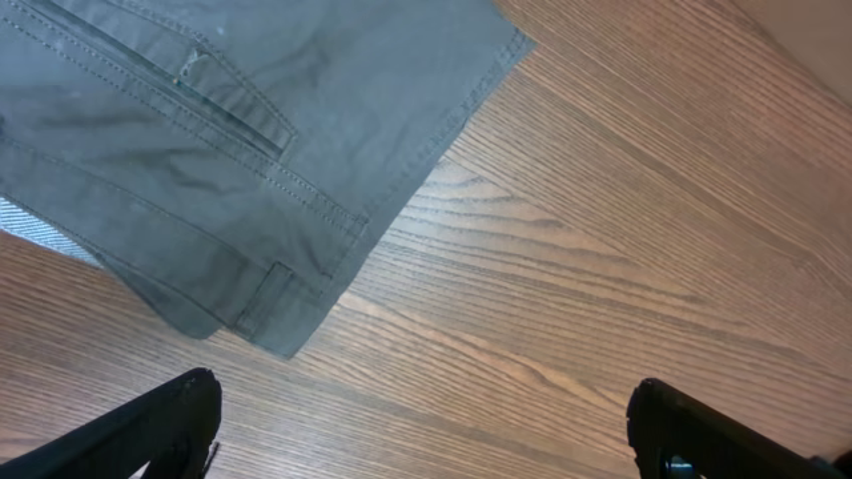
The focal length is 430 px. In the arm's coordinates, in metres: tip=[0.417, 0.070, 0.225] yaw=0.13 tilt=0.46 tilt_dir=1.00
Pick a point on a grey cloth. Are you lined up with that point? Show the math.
Grey cloth: pixel (229, 132)
Where the gripper would land: (337, 267)
Error right in the image: about -0.056 m
Error up in the image: about 0.076 m
Image right, in the arm's axes = (cos(yaw), sin(yaw)) = (cos(0.13), sin(0.13)) = (0.992, 0.130)
Image up, in the arm's axes = (-sin(yaw), cos(yaw)) = (-0.130, 0.992)
Move = error right * image right + error up * image up = -0.056 * (0.992, 0.130) + 0.076 * (-0.130, 0.992) = (-0.065, 0.068) m
New position = tip + move = (0.417, 0.070) + (-0.065, 0.068) = (0.352, 0.138) m
Distance to move = sqrt((-0.065)^2 + 0.068^2) = 0.094 m
Lined up (within 0.02 m)? 0.094 >= 0.02, so no
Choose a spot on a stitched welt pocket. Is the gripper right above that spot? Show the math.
Stitched welt pocket: pixel (149, 47)
Where the gripper would land: (337, 267)
Error right in the image: about -0.091 m
Error up in the image: about 0.115 m
Image right, in the arm's axes = (cos(yaw), sin(yaw)) = (cos(0.13), sin(0.13)) = (0.992, 0.130)
Image up, in the arm's axes = (-sin(yaw), cos(yaw)) = (-0.130, 0.992)
Move = error right * image right + error up * image up = -0.091 * (0.992, 0.130) + 0.115 * (-0.130, 0.992) = (-0.105, 0.102) m
New position = tip + move = (0.417, 0.070) + (-0.105, 0.102) = (0.312, 0.172) m
Distance to move = sqrt((-0.105)^2 + 0.102^2) = 0.146 m
Lined up (within 0.02 m)? 0.146 >= 0.02, so no
